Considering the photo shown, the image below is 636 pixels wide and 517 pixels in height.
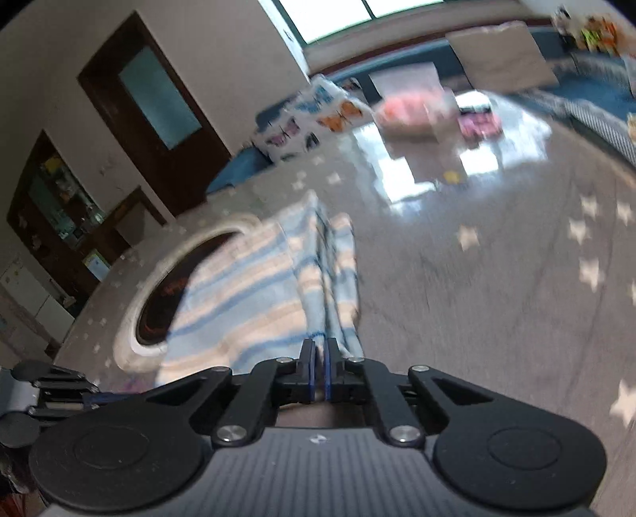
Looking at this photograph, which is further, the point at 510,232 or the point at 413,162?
the point at 413,162

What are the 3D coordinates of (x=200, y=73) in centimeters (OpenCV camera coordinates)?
(-84.4, -146.8, 164.7)

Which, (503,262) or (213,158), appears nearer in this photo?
(503,262)

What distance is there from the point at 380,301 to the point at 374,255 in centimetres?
5.7

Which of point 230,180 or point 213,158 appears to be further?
point 213,158

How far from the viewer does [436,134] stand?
36.9 centimetres

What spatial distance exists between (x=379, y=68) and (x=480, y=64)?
2.077 feet

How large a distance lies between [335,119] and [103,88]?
2230 mm

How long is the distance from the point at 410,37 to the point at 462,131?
201.7 centimetres

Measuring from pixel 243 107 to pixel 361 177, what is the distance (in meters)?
1.906

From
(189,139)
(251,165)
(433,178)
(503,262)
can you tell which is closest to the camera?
(503,262)

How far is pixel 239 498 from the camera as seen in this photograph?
3.8cm

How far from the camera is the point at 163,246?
64.4cm

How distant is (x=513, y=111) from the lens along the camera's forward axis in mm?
339

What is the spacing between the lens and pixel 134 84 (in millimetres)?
1908

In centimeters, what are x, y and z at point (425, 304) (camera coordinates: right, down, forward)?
(7.6, 1.9, 19.9)

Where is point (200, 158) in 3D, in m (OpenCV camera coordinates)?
(-1.019, -1.032, 2.297)

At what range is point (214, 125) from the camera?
6.355 ft

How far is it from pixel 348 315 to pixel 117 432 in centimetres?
18.0

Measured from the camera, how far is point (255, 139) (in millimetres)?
1660

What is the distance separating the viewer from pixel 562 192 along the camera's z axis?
0.642 ft

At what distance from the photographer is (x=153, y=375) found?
0.287m

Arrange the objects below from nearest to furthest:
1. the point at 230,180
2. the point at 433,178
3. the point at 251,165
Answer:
1. the point at 433,178
2. the point at 230,180
3. the point at 251,165
